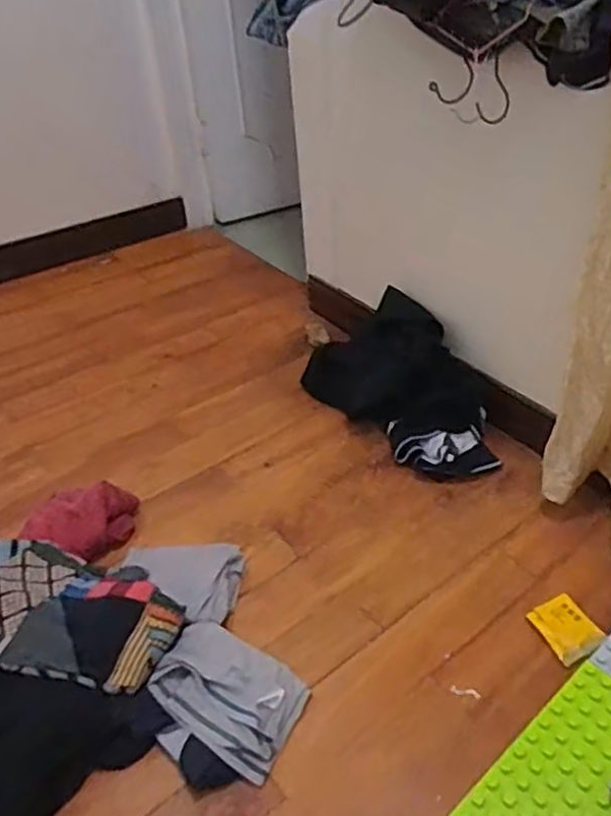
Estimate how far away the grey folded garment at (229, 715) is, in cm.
85.9
